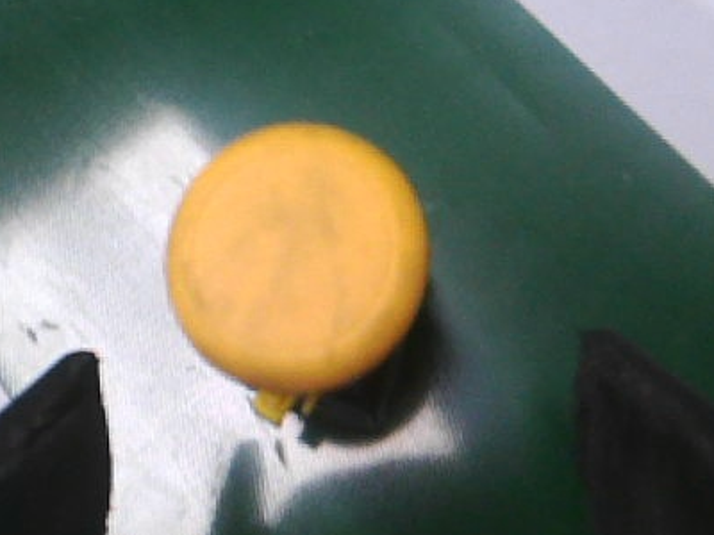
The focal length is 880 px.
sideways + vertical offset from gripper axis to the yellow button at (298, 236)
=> Left: 1 cm and up: 2 cm
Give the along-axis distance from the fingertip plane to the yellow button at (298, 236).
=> 1 cm
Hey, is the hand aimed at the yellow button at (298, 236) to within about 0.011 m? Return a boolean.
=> False
